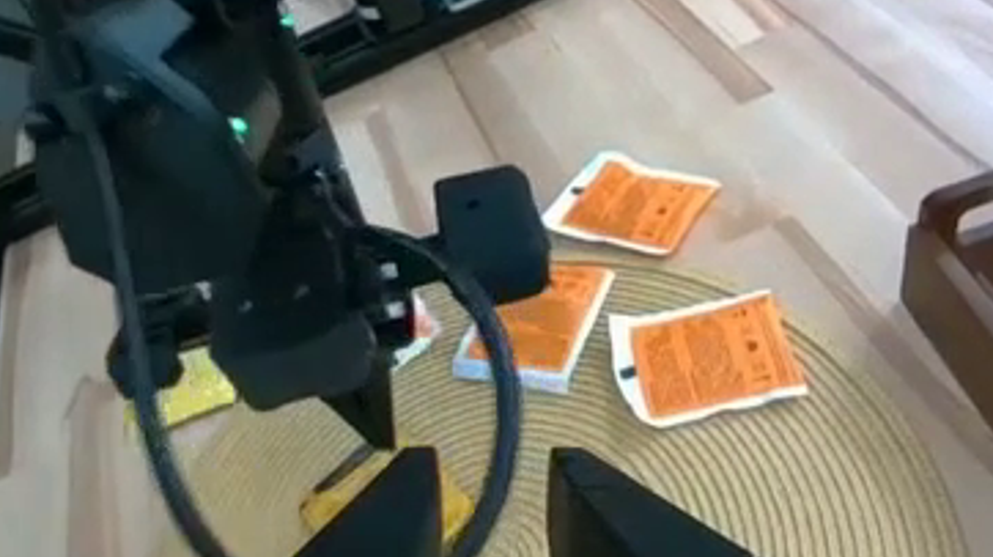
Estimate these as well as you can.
Query: Teleop here, how wide is the orange-red packet at (709, 363) so I can set the jaws?
[A] 13 centimetres
[B] 8 centimetres
[C] 21 centimetres
Result: [B] 8 centimetres
Query: What distance is the orange-edged tea packet at (549, 322) from the camera at?
[A] 28 centimetres
[B] 47 centimetres
Result: [B] 47 centimetres
Query: What's the as-the-crow-flies distance from the orange-red packet at (709, 363) to the orange-edged tea packet at (549, 322)?
[A] 4 centimetres
[B] 9 centimetres
Result: [B] 9 centimetres
